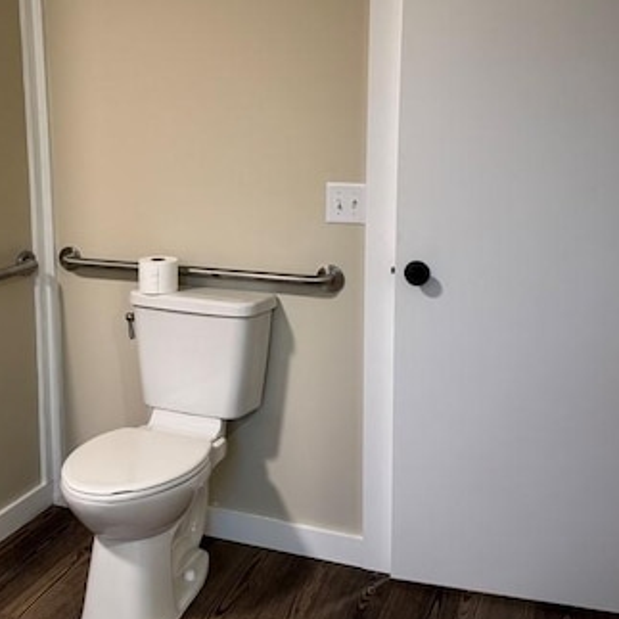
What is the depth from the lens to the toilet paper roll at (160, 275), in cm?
238.7
